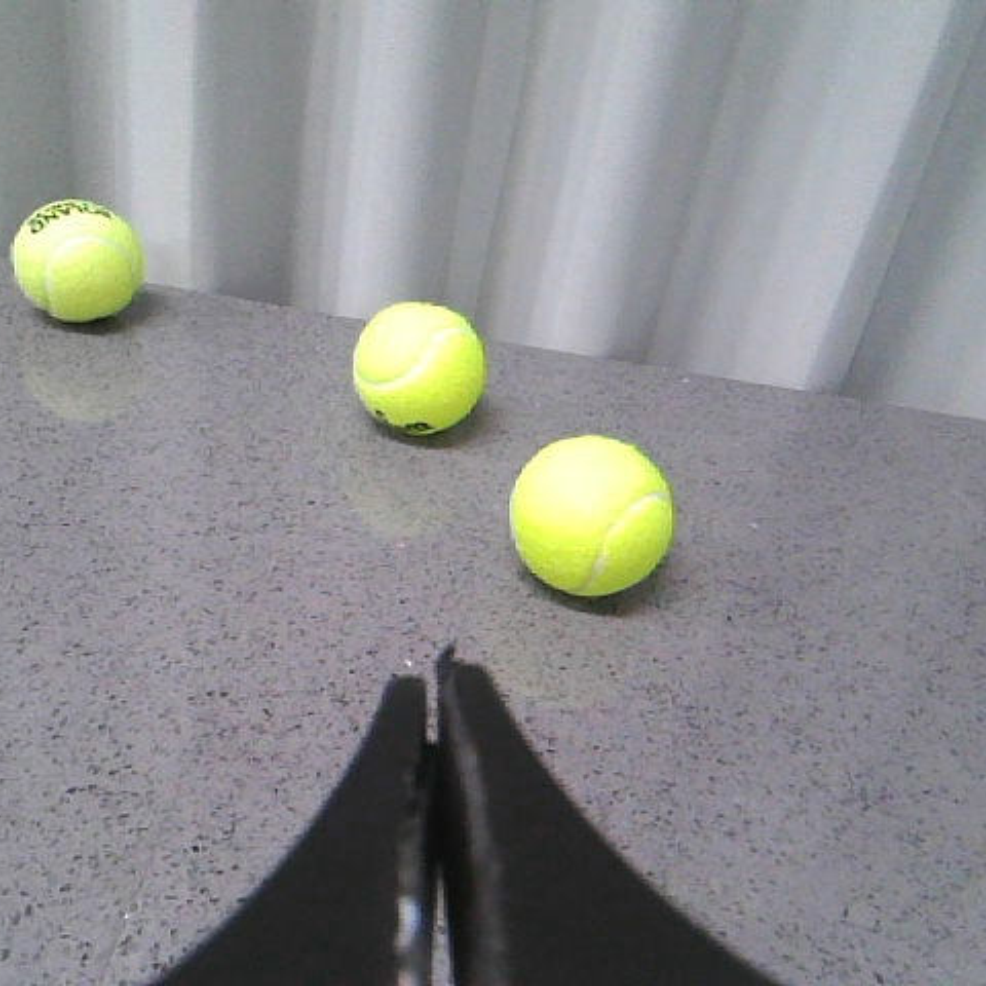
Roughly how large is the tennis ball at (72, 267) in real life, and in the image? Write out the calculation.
Actual size ~ 6.4 cm
Opposite edges: (45, 309), (110, 211)
Size in the image = sqrt((110 - 45)**2 + (309 - 211)**2) = 118 px
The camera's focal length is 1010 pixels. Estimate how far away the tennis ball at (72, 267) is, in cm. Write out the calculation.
Depth = focal length * actual size / size in the image = 1010 * 6.4 / 118 = 54.8 cm
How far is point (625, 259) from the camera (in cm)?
62.0
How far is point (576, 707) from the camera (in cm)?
37.2
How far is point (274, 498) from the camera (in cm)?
45.9
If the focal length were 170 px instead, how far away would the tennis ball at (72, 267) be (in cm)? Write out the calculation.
Depth = focal length * actual size / size in the image = 170 * 6.4 / 118 = 9.2 cm
